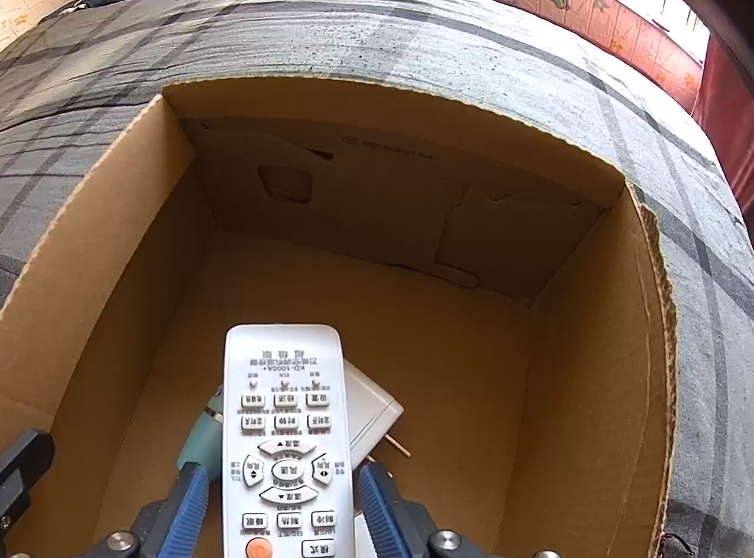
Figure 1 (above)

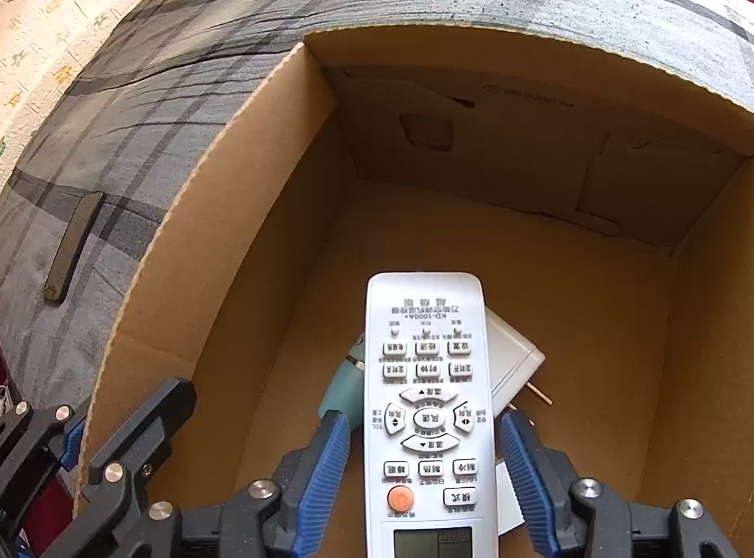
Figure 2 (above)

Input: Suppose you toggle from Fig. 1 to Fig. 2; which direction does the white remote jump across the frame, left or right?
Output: right
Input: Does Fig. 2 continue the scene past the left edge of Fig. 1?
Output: yes
